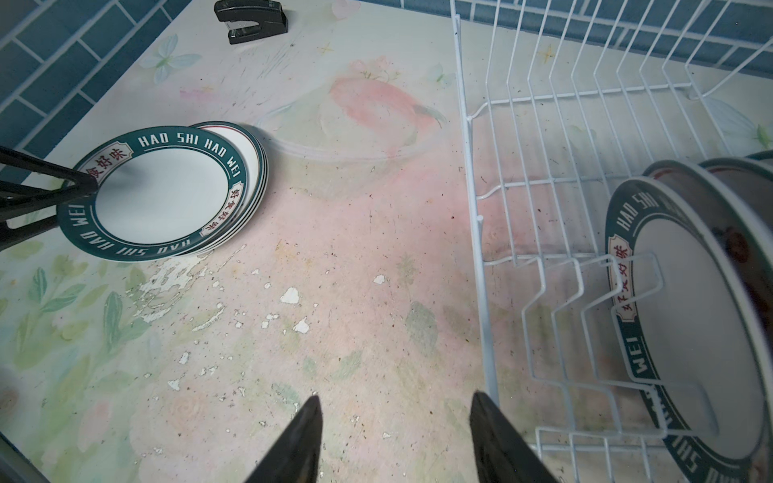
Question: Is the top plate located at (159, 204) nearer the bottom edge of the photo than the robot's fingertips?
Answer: no

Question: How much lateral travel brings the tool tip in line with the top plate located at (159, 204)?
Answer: 29 centimeters left

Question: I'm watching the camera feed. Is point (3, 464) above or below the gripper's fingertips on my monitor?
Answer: below

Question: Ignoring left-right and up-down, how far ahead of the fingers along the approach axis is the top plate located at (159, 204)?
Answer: 27 centimeters

